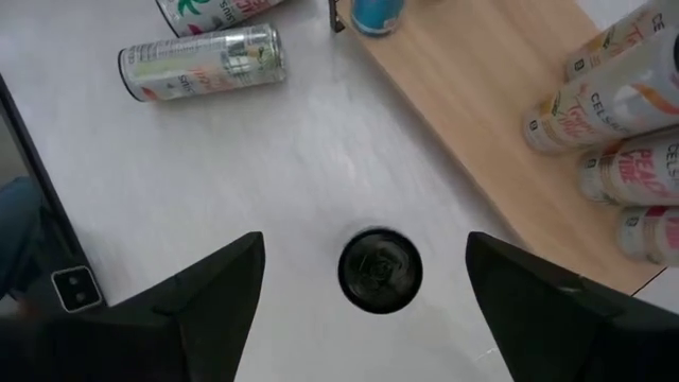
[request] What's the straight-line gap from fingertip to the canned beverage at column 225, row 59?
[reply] 11.7in
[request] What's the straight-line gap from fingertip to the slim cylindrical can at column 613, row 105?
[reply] 8.7in
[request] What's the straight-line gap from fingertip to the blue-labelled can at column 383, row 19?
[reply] 10.5in
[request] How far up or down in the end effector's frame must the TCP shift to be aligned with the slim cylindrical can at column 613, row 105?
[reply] 1.2in up
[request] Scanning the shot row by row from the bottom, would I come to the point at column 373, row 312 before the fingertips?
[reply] yes
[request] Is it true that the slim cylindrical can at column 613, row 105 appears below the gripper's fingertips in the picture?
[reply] no
